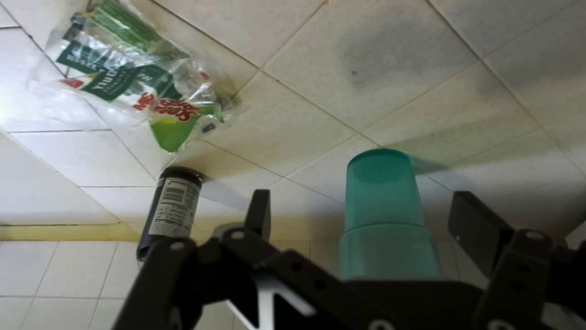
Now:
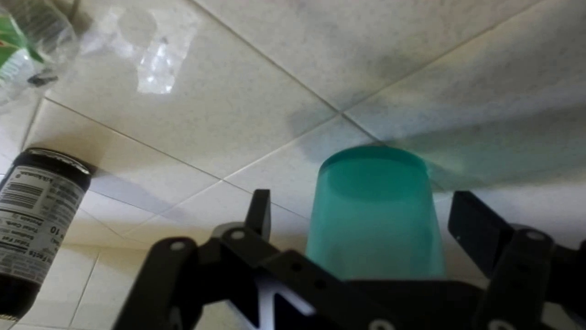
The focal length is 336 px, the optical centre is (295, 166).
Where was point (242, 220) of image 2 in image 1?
[293, 206]
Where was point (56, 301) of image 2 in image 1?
hidden
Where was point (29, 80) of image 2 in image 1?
[202, 130]
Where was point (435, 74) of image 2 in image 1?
[406, 111]
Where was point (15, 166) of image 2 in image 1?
[165, 178]
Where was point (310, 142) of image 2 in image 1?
[342, 149]
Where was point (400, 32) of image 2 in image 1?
[386, 96]
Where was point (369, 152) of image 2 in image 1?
[376, 153]
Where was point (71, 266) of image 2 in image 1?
hidden
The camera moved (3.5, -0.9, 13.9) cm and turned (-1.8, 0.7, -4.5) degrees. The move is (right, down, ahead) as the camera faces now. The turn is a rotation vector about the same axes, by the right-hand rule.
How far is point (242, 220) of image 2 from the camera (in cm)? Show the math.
Same point in image 1: (293, 206)
Lens distortion: small
Without the rotation = (293, 206) rotated by (1.8, -0.7, 4.5) degrees = (286, 195)
Shift in x = 286 − 242 = 44 px
Pixels from centre = 286 − 295 = -9 px
Depth = (focal length × move right − pixels from centre × move ahead) ÷ shift = (336 × 3.5 − (-9) × 13.9) ÷ 44 = (1176 − (-125.1)) ÷ 44 = 1301.1 ÷ 44 = 29.6 cm
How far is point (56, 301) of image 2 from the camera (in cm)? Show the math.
Same point in image 1: hidden, so can't triangulate
Depth ≈ 39.5 cm
